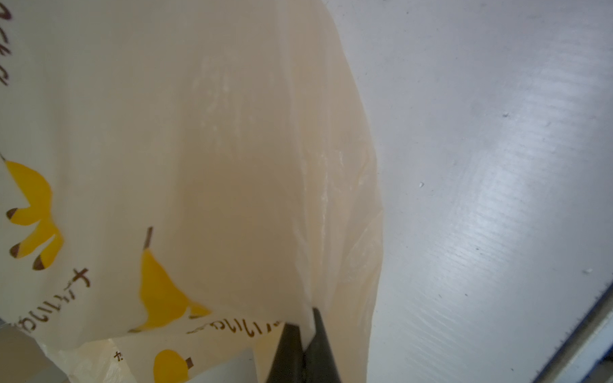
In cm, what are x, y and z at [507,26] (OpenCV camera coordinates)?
(10.5, -8.1, 11.9)

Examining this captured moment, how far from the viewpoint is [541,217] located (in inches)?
4.89

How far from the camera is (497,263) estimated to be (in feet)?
0.442

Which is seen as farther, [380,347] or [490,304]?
[380,347]

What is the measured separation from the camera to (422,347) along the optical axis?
15.8 centimetres

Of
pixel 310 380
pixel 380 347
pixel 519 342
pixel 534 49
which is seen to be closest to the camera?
pixel 310 380

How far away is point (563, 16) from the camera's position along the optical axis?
0.111 m

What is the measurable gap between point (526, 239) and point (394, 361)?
11.7 centimetres

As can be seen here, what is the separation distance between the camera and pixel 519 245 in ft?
0.425

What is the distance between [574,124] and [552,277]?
7.7cm

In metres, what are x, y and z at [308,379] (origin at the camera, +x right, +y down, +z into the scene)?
(0.001, 0.048, 0.062)

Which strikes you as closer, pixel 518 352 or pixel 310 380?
pixel 310 380

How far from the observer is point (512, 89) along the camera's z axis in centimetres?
12.1

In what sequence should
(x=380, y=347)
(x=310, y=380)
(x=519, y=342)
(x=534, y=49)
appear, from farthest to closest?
(x=380, y=347)
(x=519, y=342)
(x=534, y=49)
(x=310, y=380)

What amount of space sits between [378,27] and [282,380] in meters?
0.171

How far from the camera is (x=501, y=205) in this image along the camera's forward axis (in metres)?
0.130

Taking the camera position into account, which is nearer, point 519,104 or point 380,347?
point 519,104

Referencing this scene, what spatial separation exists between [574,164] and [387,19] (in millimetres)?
124

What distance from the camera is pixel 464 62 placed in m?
0.127

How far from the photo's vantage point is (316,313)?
0.087m

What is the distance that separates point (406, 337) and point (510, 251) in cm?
8.5

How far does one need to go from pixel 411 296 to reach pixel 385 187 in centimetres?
7.4

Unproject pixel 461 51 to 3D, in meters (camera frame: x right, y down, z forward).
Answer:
(0.087, -0.073, 0.127)
